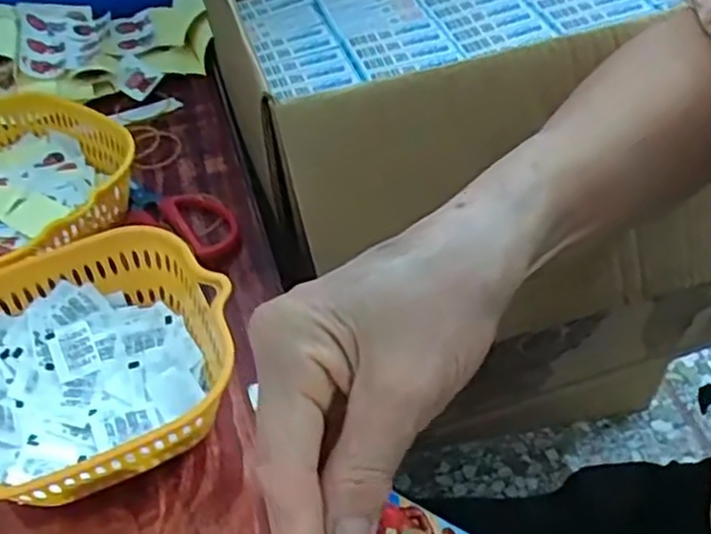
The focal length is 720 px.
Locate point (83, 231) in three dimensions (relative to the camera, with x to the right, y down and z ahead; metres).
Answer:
(-0.165, -0.021, 0.429)

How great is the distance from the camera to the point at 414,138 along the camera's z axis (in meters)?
0.411

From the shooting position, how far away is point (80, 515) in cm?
35.0

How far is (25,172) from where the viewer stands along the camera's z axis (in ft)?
1.577

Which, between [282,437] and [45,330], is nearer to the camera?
[282,437]

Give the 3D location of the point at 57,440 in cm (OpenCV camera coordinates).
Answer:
(-15.1, 8.7, 36.2)

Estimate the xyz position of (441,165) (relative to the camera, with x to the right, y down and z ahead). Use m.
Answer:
(0.051, -0.061, 0.430)

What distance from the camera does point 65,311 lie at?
0.397 m

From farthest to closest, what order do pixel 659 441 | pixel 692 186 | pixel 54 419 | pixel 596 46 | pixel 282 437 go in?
pixel 659 441, pixel 596 46, pixel 54 419, pixel 692 186, pixel 282 437

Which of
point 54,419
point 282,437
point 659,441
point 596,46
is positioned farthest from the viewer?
point 659,441

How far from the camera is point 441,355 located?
0.726ft

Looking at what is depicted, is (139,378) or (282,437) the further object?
(139,378)

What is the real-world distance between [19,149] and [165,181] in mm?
104

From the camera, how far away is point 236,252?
462mm

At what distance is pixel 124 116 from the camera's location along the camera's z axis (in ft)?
1.859

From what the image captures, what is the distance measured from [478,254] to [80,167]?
0.347 m

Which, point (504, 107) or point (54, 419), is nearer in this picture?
point (54, 419)

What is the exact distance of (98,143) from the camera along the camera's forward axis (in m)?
0.483

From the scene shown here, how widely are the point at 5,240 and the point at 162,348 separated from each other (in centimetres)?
13.3

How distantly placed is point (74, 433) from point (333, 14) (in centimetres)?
45.3

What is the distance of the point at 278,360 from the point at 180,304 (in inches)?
8.10

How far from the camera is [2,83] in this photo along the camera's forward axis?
0.575 metres

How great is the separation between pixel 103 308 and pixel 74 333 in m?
0.021
